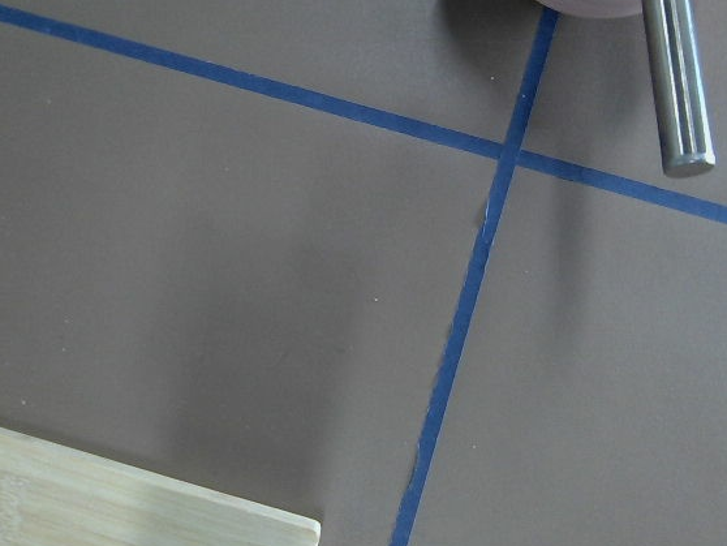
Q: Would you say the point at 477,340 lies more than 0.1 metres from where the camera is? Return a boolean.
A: true
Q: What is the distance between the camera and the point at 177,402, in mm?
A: 355
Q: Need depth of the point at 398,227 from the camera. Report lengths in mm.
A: 358
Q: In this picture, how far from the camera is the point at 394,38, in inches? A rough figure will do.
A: 14
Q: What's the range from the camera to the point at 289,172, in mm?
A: 361
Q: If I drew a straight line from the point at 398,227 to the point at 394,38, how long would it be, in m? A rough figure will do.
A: 0.12
